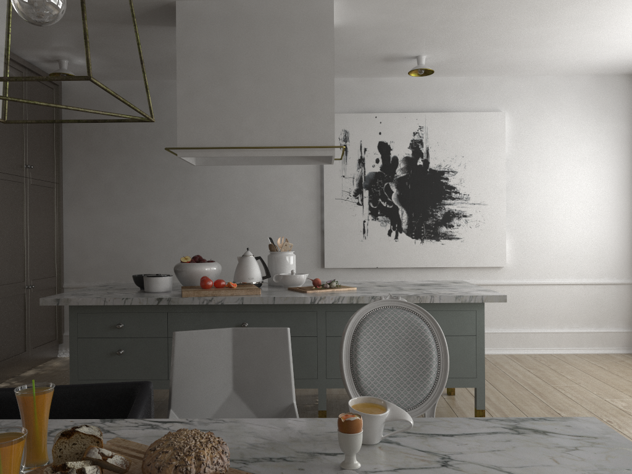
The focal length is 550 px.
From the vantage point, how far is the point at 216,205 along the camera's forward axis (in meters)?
4.72

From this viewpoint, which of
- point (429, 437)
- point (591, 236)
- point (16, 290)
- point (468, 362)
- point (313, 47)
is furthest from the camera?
point (591, 236)

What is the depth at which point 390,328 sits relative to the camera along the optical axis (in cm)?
181

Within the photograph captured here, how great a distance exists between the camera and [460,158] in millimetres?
4653

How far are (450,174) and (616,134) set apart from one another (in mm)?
1466

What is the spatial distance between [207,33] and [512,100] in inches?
110

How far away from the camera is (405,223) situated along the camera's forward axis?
183 inches

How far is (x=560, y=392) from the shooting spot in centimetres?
355

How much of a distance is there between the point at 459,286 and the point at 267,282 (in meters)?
1.20

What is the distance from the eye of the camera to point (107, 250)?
15.5 ft

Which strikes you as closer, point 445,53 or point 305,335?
point 305,335

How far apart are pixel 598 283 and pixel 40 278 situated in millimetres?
4633

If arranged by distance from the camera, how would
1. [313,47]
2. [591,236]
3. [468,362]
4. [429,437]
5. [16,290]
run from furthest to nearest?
[591,236] > [16,290] > [313,47] > [468,362] > [429,437]

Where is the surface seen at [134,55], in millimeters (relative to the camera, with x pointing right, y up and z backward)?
(-1348, 1348, -4072)

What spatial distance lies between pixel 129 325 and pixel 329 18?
2020 mm

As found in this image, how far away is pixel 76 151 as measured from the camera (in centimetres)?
473

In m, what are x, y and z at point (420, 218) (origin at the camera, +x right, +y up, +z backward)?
(0.89, 0.15, -4.66)

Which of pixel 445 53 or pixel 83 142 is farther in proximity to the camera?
pixel 83 142

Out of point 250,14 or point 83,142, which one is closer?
point 250,14

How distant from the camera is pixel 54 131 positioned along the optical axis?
4.63 m

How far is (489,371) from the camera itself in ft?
13.4

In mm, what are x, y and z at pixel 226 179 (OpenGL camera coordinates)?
(-773, 492, -4713)

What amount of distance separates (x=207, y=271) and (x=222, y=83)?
108cm
